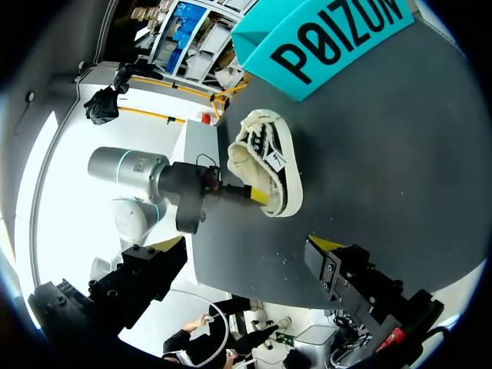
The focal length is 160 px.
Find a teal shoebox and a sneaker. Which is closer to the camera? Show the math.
Teal shoebox: pixel (311, 51), depth ≈ 19.2 cm
Sneaker: pixel (262, 157), depth ≈ 27.7 cm
Compare the depths: 19.2 < 27.7
Closer to the camera: teal shoebox
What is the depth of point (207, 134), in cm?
63.9
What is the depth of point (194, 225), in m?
0.234
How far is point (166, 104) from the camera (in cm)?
192.4
